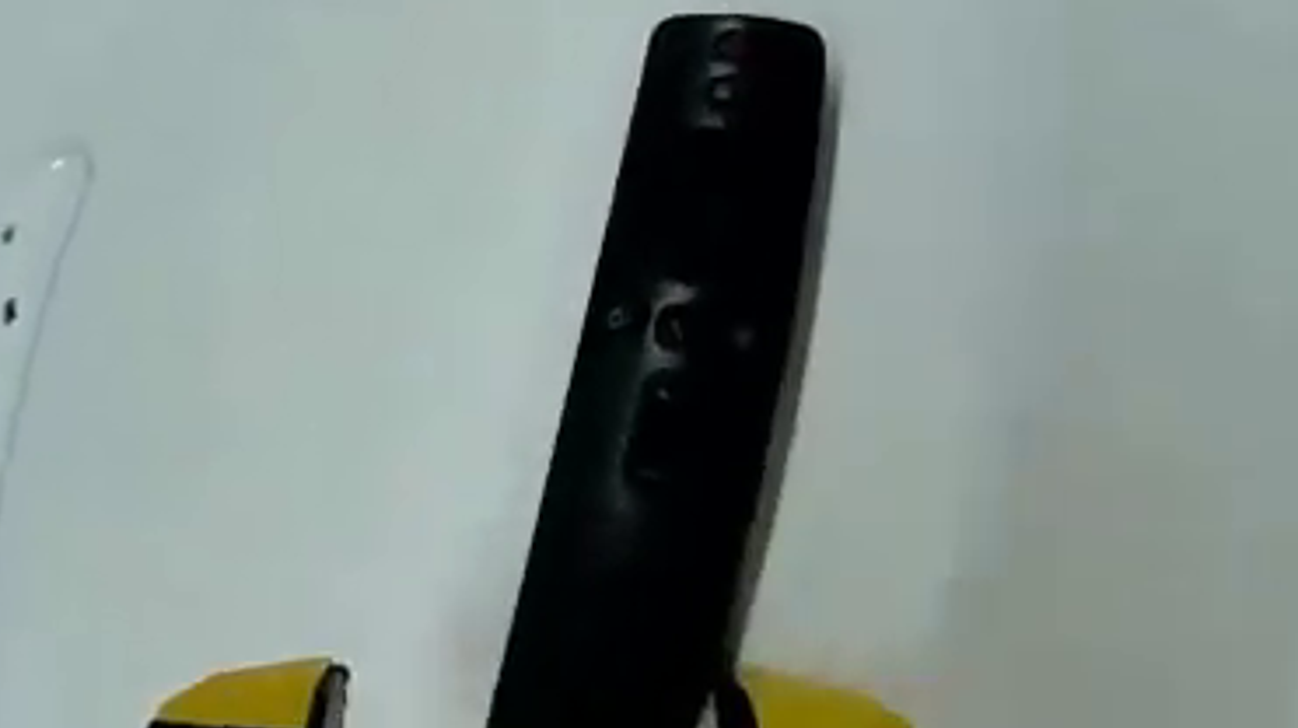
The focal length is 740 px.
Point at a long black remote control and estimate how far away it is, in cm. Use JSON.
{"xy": [617, 642], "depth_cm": 11.9}
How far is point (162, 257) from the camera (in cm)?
19.6
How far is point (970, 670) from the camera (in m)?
0.11
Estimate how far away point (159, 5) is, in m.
0.23
